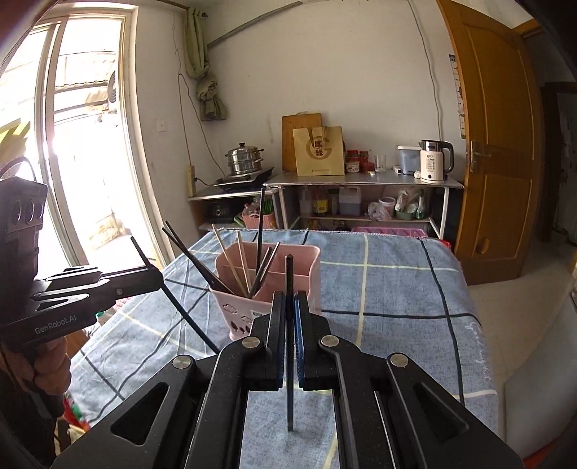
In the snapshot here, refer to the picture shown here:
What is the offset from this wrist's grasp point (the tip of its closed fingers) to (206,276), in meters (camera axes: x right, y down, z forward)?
(-0.115, 0.012, 0.172)

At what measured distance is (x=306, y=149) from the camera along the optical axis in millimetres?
1313

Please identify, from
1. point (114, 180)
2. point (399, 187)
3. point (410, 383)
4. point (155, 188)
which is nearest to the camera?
point (410, 383)

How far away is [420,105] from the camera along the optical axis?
1.127 m

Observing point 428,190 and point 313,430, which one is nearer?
point 313,430

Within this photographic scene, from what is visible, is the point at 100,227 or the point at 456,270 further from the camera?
the point at 100,227

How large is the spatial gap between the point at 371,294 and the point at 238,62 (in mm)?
1932

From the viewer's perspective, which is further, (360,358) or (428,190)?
(428,190)

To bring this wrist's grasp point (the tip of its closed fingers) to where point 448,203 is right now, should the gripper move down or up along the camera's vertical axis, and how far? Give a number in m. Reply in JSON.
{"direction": "up", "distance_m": 0.264}

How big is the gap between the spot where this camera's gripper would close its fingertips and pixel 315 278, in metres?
0.161

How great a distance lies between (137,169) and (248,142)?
911 mm

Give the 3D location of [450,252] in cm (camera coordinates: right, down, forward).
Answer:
(43.0, 2.7, 46.8)

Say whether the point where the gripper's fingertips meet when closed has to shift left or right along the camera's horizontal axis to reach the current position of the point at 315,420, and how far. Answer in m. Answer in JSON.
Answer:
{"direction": "right", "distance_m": 0.034}

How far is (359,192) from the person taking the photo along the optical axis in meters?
1.470

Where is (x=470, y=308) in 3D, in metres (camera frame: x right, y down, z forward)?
(0.337, 0.121, 0.289)

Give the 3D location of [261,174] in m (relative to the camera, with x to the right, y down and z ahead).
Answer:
(-0.170, -0.464, 1.459)

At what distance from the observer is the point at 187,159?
4.783 feet

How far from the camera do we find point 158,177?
1.261 metres

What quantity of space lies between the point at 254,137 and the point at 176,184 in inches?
28.67

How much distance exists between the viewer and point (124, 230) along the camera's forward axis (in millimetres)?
3197

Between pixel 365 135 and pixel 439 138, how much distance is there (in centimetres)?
57.0

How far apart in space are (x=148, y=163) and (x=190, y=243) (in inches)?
27.46

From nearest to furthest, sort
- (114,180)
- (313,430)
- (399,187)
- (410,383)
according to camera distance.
(410,383), (313,430), (399,187), (114,180)

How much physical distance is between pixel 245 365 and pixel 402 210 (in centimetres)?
158.0

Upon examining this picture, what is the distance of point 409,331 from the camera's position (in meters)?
0.294

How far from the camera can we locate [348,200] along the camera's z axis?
4.954 ft

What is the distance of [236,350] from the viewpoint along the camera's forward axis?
7.2 cm
